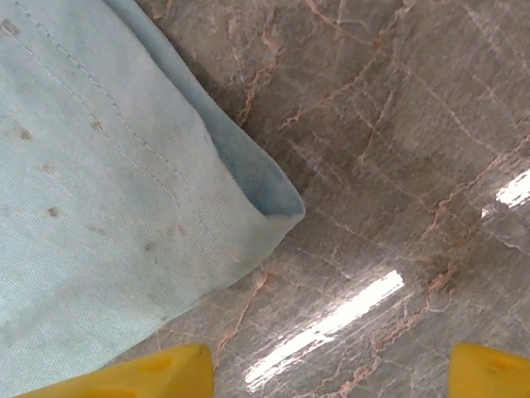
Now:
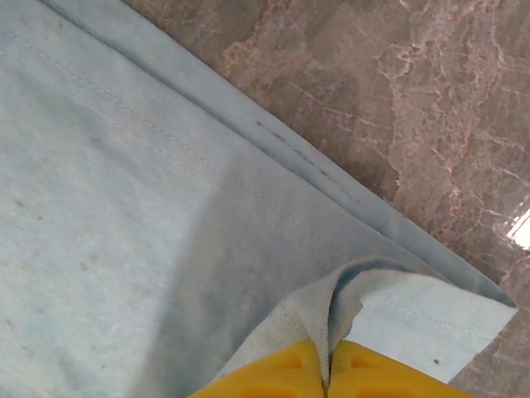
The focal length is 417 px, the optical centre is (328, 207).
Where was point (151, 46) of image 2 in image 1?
out of view
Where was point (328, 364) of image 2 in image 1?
on the gripper
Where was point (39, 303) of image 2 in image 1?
out of view
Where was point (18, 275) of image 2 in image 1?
out of view
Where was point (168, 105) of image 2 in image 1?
out of view
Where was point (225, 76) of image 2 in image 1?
out of view
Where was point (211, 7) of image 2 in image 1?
out of view
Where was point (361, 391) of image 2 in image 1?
on the gripper
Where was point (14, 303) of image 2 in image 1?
out of view
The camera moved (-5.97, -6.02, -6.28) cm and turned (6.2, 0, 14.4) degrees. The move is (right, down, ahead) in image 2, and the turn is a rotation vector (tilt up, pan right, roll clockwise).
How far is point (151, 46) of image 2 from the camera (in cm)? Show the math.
In image 1: out of view, so can't triangulate
Depth by eye ~ 13.0 cm
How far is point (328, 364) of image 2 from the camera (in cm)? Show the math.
In image 1: it moves with the camera, so can't triangulate
Depth by eye ~ 7.8 cm
